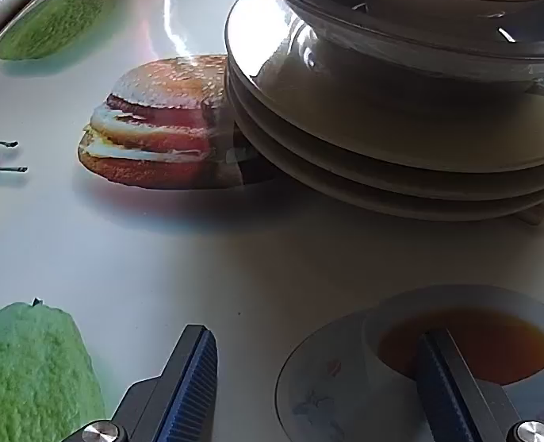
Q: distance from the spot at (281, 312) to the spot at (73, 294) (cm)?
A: 7 cm
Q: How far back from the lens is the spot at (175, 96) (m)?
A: 0.20 m
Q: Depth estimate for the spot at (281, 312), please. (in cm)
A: 14 cm
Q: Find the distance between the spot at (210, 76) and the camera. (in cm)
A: 21 cm
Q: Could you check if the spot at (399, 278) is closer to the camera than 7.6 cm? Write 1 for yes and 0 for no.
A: 0
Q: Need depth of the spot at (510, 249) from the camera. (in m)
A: 0.14 m
